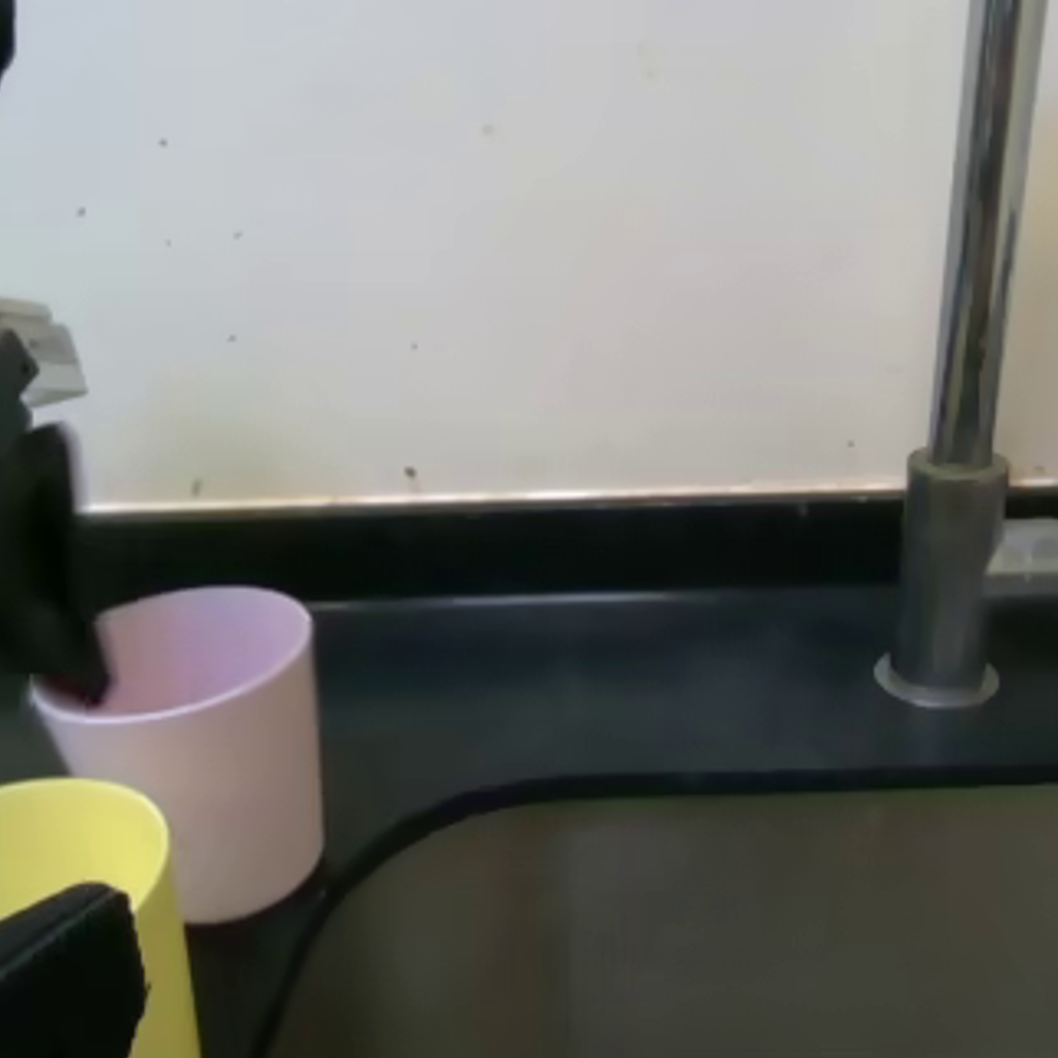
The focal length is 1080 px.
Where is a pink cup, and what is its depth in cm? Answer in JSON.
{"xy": [198, 734], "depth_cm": 27.4}
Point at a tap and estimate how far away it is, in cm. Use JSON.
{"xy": [980, 560], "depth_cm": 35.5}
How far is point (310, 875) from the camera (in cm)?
31.1
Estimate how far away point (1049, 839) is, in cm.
34.8
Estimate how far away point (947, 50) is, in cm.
37.0
